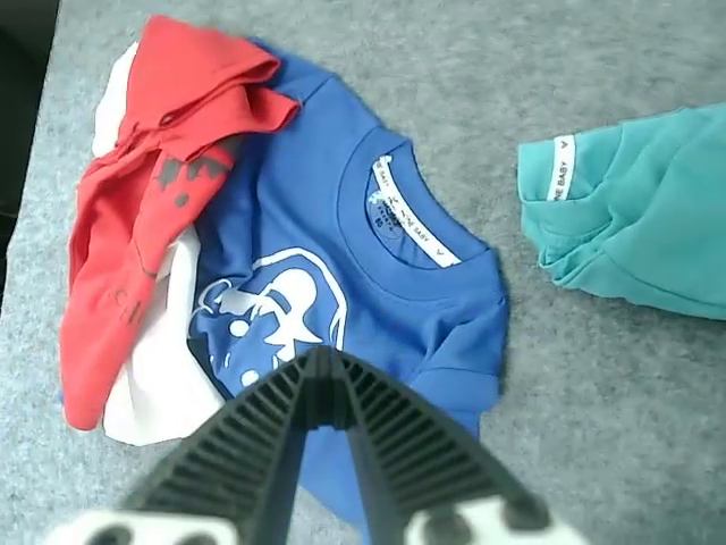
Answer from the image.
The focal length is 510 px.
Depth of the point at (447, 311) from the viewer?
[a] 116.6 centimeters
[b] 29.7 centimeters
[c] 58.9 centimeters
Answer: b
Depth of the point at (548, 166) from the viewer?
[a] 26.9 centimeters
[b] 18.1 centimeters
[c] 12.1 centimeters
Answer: a
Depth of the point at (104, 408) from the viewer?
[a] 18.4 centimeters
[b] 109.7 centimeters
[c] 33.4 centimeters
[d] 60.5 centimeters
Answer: c
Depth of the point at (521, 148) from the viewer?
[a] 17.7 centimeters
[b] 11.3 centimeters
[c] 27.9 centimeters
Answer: c
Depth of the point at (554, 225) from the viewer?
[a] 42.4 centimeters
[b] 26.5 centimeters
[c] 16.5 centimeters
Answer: b
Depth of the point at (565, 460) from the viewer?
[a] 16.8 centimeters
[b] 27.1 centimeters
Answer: b
